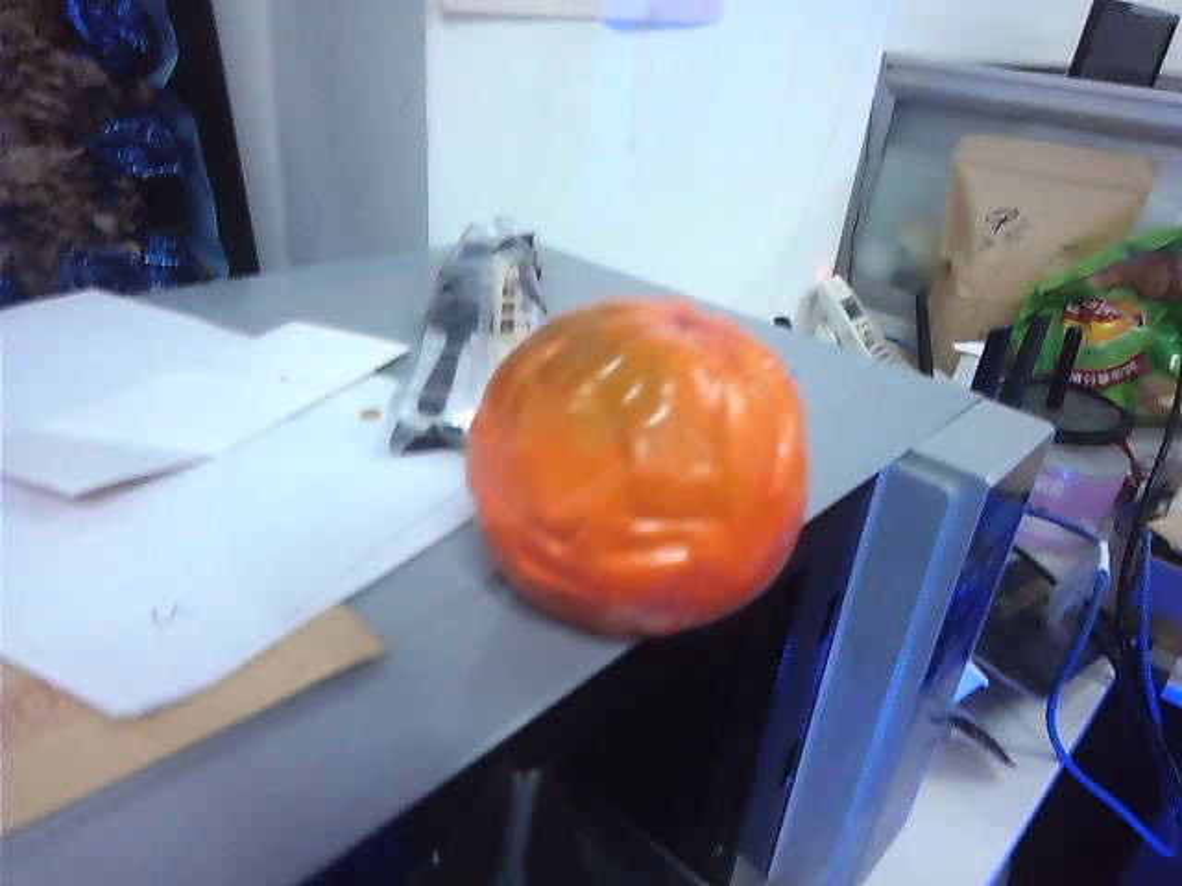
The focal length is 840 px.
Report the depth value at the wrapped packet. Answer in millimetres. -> That's 340 mm.
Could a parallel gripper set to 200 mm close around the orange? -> yes
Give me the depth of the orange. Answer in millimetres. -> Close to 160 mm.
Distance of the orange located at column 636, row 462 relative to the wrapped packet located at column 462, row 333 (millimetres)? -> Roughly 197 mm.
